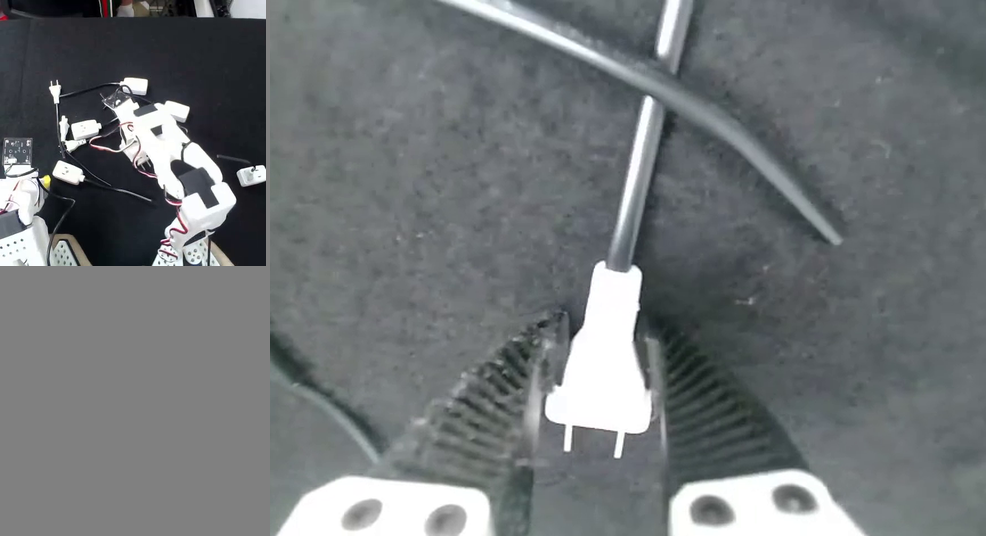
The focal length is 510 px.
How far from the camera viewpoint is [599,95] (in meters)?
0.088

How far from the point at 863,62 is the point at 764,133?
0.73 inches

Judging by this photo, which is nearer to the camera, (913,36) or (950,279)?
(913,36)

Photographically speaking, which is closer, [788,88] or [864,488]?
[788,88]

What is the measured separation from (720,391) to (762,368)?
0.023 metres

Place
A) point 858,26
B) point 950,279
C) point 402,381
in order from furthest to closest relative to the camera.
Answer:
point 402,381 → point 950,279 → point 858,26

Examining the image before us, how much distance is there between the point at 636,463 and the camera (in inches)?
5.32

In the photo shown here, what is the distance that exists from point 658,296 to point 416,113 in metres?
0.057

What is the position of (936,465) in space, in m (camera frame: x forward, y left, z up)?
(0.130, -0.079, -0.051)

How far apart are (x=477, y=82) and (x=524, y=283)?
4.0 cm

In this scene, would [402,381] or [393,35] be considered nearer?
[393,35]

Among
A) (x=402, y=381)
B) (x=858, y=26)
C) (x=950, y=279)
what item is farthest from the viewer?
(x=402, y=381)

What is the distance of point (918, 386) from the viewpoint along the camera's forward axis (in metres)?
0.116

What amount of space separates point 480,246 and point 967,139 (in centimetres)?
9.1

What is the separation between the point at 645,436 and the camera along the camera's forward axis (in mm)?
130

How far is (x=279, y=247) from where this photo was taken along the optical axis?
0.107 meters

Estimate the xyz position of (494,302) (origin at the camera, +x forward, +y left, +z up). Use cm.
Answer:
(11.1, 2.8, -0.7)

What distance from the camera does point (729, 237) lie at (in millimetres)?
100

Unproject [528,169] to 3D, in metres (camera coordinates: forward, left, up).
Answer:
(0.095, 0.018, 0.018)

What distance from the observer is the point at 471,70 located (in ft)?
0.285

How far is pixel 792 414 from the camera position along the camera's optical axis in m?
0.123

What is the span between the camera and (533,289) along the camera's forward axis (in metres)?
0.108

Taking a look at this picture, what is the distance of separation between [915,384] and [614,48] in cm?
9.7
